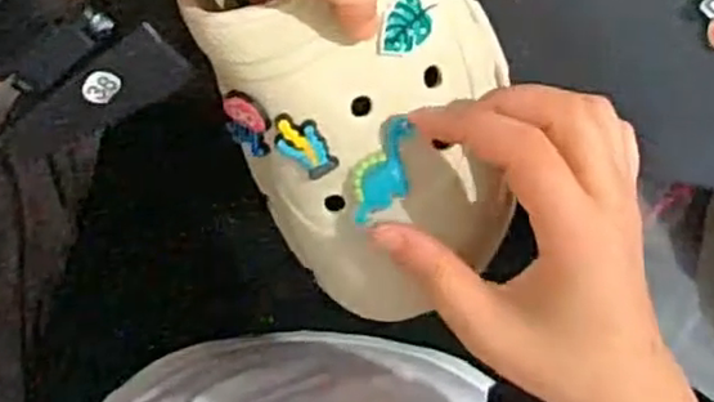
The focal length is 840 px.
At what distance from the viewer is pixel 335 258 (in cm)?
33.9

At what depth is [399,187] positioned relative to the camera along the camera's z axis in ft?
1.068

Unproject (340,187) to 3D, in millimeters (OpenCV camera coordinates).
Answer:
(-6, -5, 322)

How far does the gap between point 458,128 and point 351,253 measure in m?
0.071

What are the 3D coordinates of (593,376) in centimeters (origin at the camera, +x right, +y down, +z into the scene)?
(8.9, 6.5, 31.5)

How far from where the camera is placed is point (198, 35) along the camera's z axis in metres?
0.289

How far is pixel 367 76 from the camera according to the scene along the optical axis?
31.1cm

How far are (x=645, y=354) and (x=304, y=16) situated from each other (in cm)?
18.0

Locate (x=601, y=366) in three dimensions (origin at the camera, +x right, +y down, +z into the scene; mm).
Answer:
(91, 61, 313)

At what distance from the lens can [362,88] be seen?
1.022 feet

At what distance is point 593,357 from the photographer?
31.2cm

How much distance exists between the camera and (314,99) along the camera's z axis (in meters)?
0.307

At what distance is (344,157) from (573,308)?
0.330ft

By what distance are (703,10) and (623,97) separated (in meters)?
0.058

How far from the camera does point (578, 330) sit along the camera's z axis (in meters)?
0.308

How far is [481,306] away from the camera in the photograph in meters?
0.311
